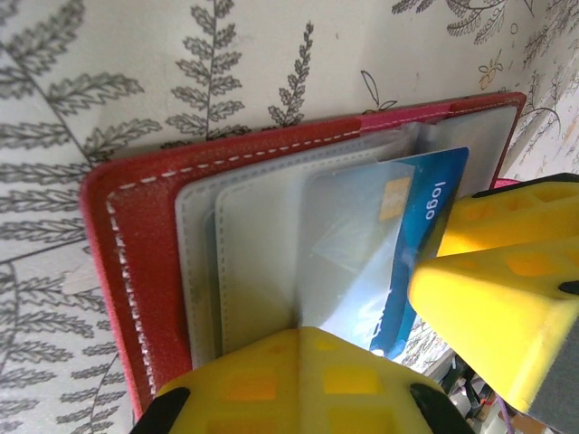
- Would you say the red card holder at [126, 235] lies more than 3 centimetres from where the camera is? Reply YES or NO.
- YES
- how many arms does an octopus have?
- eight arms
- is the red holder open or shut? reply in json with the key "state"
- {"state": "open"}
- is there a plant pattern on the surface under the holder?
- yes, it's printed with ferns and other plants.
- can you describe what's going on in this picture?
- a red holder with white stitching and clear plastic sleeves lies open on a surface printed with ferns and other plants. a card with a blue end is partly tucked into the sleeves, and the gripper's yellow fingers are close to it.
